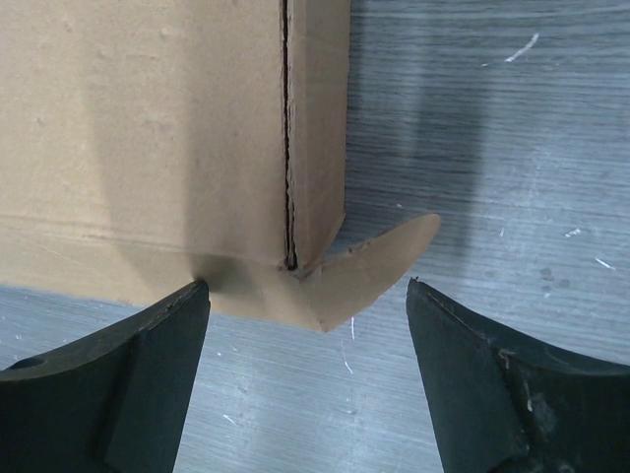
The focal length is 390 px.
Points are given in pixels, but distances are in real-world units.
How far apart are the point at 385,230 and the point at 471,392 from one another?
0.091 meters

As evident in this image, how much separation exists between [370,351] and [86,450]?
14.7 cm

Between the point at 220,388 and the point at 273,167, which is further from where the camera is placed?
the point at 220,388

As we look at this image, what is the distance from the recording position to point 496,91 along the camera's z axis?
0.465 ft

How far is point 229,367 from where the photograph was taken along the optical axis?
230 mm

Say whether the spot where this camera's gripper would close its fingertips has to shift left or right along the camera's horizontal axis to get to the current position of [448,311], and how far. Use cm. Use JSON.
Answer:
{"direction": "right", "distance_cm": 4.0}

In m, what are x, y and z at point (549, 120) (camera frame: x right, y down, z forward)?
(0.088, -0.044, 0.140)

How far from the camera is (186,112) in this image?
0.393 feet

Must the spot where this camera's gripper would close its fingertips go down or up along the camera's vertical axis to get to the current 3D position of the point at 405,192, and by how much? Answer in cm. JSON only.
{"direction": "up", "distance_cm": 3.8}

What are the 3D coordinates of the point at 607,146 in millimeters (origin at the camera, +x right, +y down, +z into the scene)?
(108, -34, 138)

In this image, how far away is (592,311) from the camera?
16.0 centimetres

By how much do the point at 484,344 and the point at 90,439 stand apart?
0.082 meters

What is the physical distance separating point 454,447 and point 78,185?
5.81 inches

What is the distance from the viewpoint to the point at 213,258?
13.2cm

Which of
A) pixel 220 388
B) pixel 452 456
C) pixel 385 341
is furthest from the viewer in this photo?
pixel 220 388

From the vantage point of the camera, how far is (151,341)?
0.320ft

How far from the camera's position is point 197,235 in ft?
0.426

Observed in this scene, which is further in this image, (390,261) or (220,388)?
(220,388)

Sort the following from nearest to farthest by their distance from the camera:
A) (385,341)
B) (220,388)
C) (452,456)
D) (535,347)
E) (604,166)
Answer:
(535,347)
(452,456)
(604,166)
(385,341)
(220,388)

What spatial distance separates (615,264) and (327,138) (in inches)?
4.90

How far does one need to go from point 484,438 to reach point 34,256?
0.172 meters

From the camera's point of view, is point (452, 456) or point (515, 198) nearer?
point (452, 456)

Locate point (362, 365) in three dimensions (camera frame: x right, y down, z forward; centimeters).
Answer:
(2.8, 6.5, 20.2)

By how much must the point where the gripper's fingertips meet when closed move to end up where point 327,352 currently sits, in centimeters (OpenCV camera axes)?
(1.2, 4.1, 5.6)

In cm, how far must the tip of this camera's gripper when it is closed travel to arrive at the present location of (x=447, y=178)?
7.3

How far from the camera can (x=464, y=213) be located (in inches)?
6.31

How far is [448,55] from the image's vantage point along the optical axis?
14.2 cm
